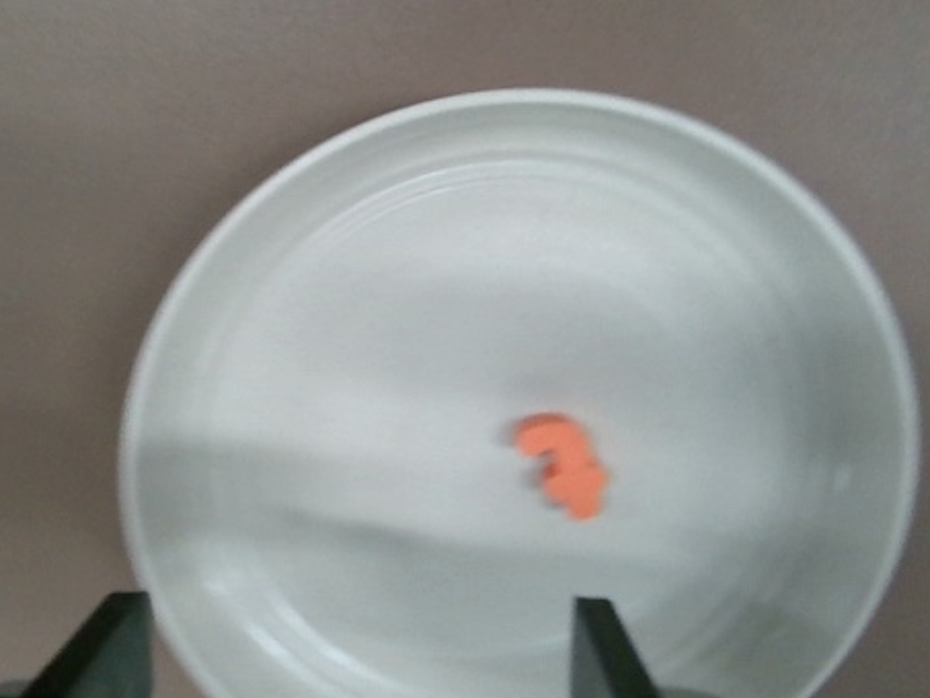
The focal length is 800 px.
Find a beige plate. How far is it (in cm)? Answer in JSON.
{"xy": [333, 354], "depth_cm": 20.9}
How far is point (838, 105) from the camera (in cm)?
19.9
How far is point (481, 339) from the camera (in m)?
0.21
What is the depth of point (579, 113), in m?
0.18
